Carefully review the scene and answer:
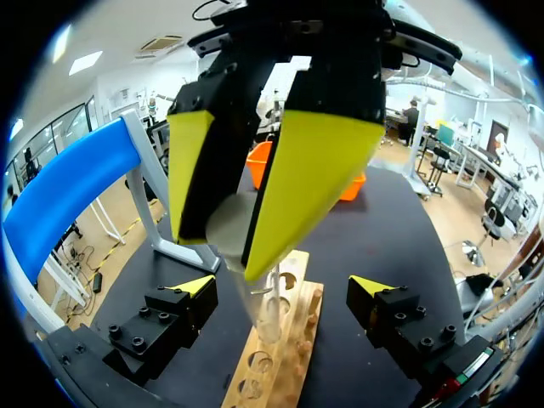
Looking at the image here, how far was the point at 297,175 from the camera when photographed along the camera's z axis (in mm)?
62

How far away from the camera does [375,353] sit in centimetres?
16.7

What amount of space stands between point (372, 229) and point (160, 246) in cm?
44.9

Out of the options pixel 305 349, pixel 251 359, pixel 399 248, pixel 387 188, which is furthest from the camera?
pixel 387 188

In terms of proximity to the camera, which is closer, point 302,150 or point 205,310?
point 302,150

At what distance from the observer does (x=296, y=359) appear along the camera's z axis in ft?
0.544

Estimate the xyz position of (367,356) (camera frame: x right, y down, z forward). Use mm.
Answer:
(119, 197, 166)

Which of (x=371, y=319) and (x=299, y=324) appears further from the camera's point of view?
(x=299, y=324)

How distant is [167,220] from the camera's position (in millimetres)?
385

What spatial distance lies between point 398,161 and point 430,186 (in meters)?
0.921

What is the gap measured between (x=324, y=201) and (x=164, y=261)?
0.351 meters

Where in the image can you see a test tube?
[268, 315]

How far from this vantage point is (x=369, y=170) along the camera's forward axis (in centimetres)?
57.8

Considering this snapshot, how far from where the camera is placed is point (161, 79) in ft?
5.487

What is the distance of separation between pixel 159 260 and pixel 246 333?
22.6cm

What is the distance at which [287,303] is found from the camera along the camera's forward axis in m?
0.163

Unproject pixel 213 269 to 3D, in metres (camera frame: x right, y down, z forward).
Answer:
(-0.112, 0.095, 0.279)

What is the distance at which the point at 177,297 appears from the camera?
6.6cm
